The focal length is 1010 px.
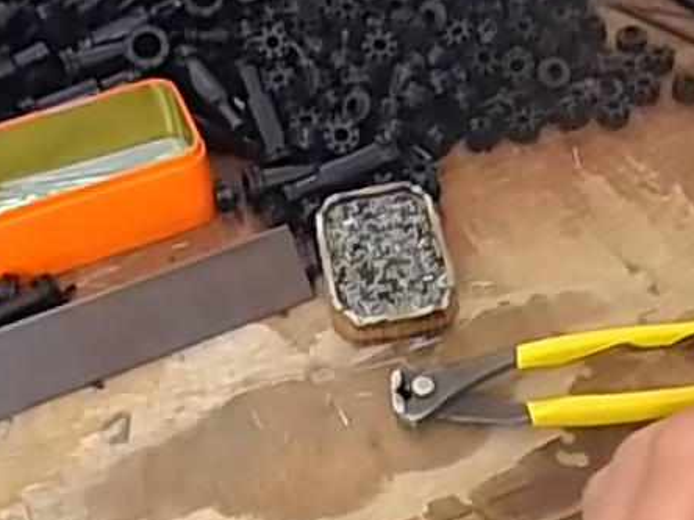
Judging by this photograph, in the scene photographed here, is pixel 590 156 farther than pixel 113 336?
Yes

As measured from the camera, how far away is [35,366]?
1.550 feet

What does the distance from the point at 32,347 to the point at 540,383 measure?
0.768 feet

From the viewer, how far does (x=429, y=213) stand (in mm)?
506

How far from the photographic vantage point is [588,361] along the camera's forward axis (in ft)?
1.505

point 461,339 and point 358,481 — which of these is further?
point 461,339

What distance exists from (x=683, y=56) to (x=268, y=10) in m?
0.253

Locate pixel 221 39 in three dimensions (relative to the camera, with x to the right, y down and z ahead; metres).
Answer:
(-0.076, -0.134, 0.617)

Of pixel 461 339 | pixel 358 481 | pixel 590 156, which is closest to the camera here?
pixel 358 481

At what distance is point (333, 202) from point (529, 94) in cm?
13.6

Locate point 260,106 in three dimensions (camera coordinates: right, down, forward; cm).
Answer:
(-4.8, -8.4, 55.9)

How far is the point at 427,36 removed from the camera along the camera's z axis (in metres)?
0.568

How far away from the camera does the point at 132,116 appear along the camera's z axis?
56.2 cm

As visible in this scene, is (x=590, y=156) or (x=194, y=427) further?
(x=590, y=156)

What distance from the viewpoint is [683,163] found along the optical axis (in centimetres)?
53.8

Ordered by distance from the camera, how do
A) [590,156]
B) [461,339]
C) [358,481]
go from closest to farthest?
1. [358,481]
2. [461,339]
3. [590,156]

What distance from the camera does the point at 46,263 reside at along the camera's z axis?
0.515 metres

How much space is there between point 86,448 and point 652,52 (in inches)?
15.16

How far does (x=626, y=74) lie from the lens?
577 mm

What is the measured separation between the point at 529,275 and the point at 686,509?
1.046 feet

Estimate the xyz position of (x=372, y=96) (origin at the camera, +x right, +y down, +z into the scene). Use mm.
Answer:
(14, -90, 553)

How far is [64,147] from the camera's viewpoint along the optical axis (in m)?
0.561

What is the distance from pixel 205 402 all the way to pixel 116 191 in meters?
0.124
